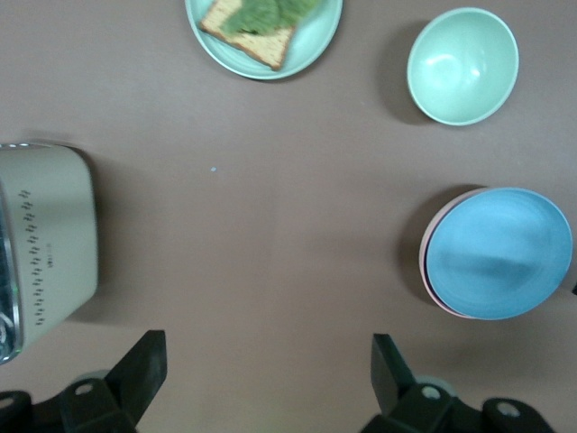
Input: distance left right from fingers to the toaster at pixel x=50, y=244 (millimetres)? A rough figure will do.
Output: Around 285 millimetres to the left.
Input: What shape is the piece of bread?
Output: It is a flat, roughly square slice.
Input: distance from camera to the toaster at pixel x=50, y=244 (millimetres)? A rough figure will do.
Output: Around 423 millimetres.
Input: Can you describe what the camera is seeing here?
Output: The camera looks down on a plain grey-brown surface with kitchen items spread around it. There is a pale appliance at the left, a plate holding bread with something green on it at the top, and a bowl and a stack of round dishes at the right. Two black gripper parts reach in from the bottom edge.
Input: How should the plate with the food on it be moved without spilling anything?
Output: Keep it level and move slowly.
